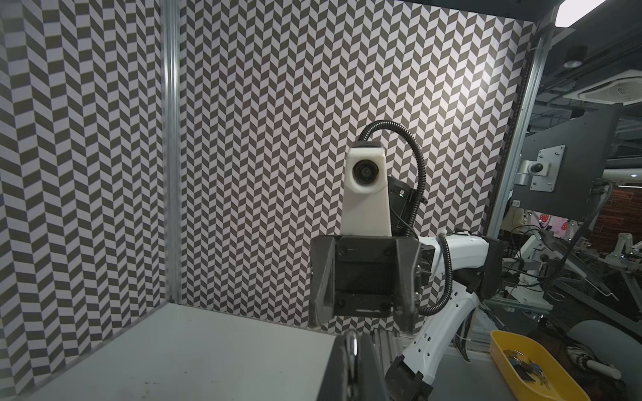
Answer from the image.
Estimate depth: the surface at (336, 125). Reply in plain English.
Close to 675 millimeters.
camera to the surface at (144, 34) distance pls
Reply in plain English.
Close to 580 millimeters.
If you measured straight from the surface at (150, 262) to the surface at (144, 34) with a ruler, what would you get? Reply in plain English.
I'd say 588 millimeters.
Estimate the extra distance from the camera to the surface at (150, 262) compared with the surface at (344, 272). Reply in plain English.
by 491 millimeters
